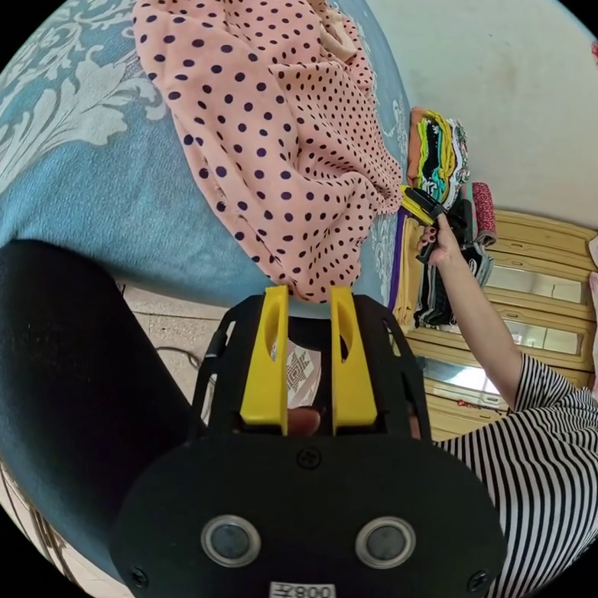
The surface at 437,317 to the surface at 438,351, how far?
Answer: 80.9 cm.
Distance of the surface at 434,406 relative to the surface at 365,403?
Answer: 200.1 cm.
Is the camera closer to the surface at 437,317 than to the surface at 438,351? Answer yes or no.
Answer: Yes.
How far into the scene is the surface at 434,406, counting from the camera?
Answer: 146.8 cm.
